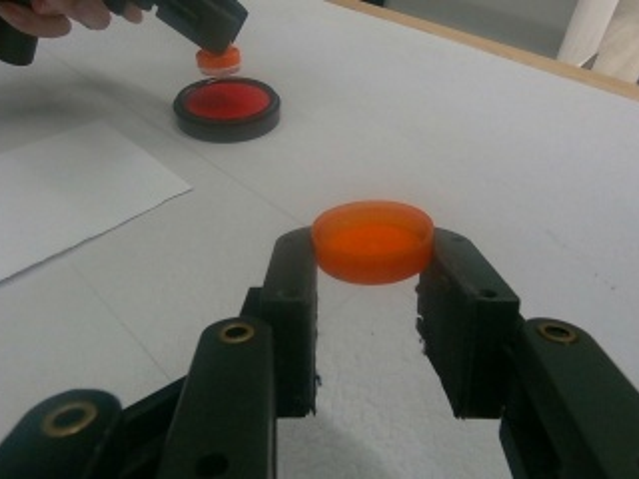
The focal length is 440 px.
Question: what is distance of the surface at (308, 120) to the camera
Answer in a sentence.
Answer: It's about 29.4 centimetres away.

Question: Is the surface at (562, 212) or the surface at (74, 370) the nearer one? Tell me briefly.
Answer: the surface at (74, 370)

Question: How far does the surface at (502, 196) lie from the point of view of this shot? Answer in a sentence.
Answer: It's about 23.9 centimetres away.

Question: Where along the depth axis is the surface at (180, 168), counting from the camera? Answer in a sentence.
Answer: It's about 24.9 centimetres away.

Question: Which has the lower depth value, the surface at (108, 448) or the surface at (22, 306)? Answer in a sentence.
Answer: I'd say the surface at (108, 448).

